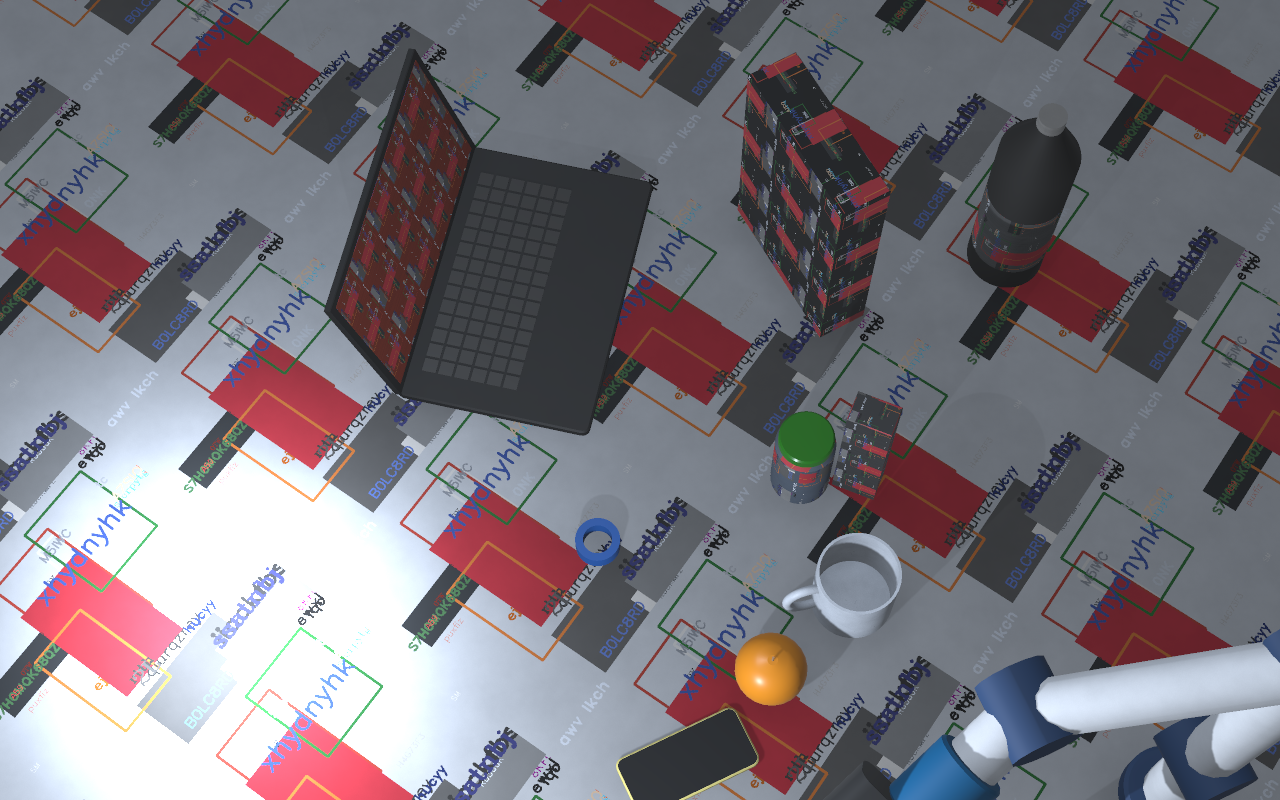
sensor-to-box located at <866, 444> distance (cm) = 206
depth reading for the laptop located at <484, 268> (cm) = 230
the surface at <796, 385> depth from viewpoint (cm) = 225
the surface at <1015, 56> depth value (cm) = 242
